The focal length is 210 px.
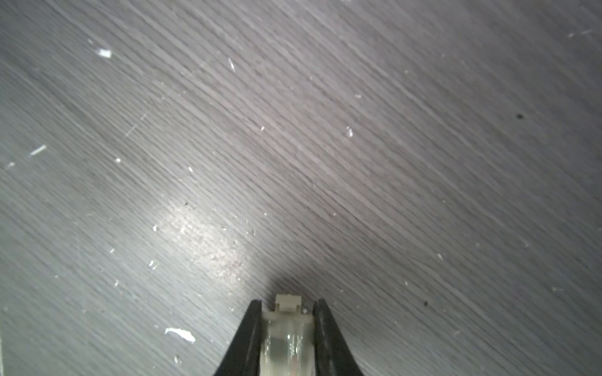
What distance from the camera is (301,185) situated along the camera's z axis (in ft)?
0.329

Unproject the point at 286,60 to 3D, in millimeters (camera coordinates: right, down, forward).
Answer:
(0, -55, 96)

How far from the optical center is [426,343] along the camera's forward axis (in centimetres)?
10.3

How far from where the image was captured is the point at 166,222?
105mm

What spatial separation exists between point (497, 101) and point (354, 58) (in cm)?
6.5

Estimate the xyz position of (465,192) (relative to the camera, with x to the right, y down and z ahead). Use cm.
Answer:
(8.2, 0.1, 9.7)

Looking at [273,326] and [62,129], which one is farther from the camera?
[62,129]

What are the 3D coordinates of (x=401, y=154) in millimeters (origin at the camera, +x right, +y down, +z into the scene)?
(52, -15, 97)

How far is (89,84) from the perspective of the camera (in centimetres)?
10.2

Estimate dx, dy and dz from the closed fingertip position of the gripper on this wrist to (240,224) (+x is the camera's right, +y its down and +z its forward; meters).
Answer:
(-0.022, -0.035, 0.009)

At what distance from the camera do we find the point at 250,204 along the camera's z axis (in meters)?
0.102

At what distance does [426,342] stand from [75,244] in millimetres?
184

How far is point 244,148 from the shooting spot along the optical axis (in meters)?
0.100

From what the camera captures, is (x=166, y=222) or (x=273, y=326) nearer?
(x=273, y=326)

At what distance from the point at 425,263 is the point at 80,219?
17.3cm

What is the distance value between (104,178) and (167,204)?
34 mm

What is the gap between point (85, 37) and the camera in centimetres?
10.0

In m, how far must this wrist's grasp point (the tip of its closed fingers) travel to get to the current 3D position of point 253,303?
0.015

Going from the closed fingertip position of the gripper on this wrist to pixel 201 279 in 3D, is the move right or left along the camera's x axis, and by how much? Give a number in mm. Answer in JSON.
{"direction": "left", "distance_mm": 42}

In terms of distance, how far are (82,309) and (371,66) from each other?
18.6 cm

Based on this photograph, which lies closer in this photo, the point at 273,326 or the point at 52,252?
the point at 273,326

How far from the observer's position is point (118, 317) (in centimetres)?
11.1

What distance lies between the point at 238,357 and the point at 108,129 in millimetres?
112

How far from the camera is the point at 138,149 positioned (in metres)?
0.103

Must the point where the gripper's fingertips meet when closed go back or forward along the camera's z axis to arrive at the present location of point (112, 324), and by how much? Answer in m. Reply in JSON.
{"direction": "forward", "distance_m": 0.018}
